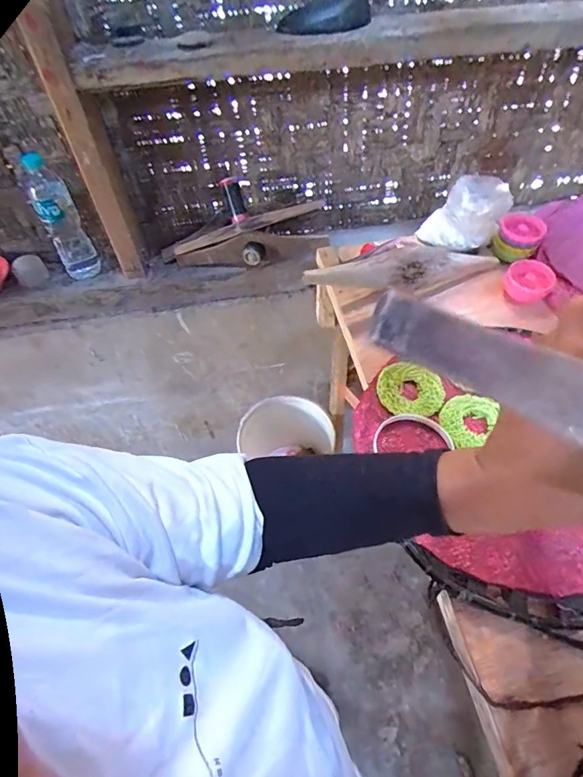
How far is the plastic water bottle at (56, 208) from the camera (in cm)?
87.6
